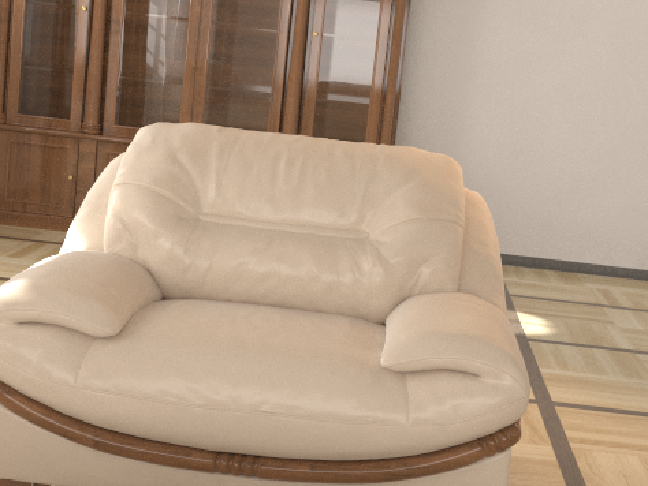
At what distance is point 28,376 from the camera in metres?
2.77

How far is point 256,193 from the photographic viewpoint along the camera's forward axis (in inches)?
131

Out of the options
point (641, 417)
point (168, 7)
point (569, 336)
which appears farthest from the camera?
point (168, 7)

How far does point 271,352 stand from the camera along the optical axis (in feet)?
9.15

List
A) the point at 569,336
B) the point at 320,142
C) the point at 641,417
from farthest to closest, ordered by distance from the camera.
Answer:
the point at 569,336
the point at 641,417
the point at 320,142

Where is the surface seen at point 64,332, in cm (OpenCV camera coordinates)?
(-59, 21, 281)

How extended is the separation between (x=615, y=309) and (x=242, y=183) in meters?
3.35

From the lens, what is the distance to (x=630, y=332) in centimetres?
563

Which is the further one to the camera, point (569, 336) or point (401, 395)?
point (569, 336)

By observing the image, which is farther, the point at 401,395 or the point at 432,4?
the point at 432,4

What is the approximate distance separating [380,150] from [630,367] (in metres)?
2.02

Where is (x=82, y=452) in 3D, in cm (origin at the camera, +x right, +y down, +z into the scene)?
(-56, 49, 284)

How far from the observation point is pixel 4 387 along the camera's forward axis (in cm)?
282

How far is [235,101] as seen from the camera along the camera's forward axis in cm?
665

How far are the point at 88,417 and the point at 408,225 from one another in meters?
1.00

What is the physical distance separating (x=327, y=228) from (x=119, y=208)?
1.85ft

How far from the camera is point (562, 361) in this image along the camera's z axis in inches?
194

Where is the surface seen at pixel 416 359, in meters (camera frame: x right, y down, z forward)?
(0.21, 0.26, 2.74)

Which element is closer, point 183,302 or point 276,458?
point 276,458

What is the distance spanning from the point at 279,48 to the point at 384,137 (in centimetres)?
74

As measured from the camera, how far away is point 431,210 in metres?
3.28

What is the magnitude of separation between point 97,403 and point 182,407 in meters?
0.19

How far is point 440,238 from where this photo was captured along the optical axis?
3.25 meters
